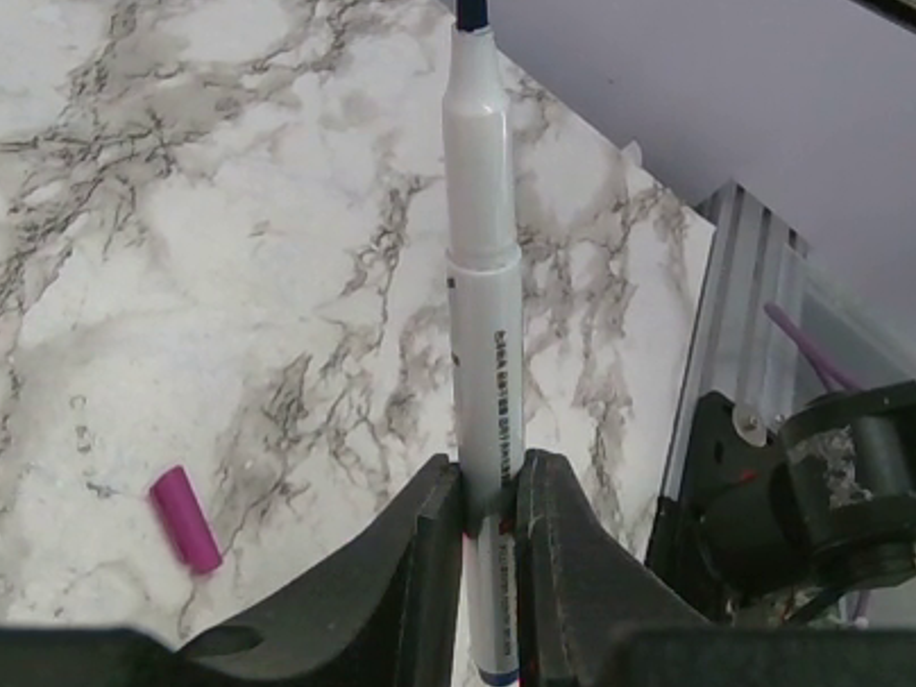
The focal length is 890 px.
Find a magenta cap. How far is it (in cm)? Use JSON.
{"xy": [175, 499], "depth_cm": 33.4}
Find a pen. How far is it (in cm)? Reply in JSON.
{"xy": [484, 259], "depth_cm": 11.5}
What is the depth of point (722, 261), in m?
0.643
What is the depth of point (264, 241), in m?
0.421
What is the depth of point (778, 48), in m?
0.598
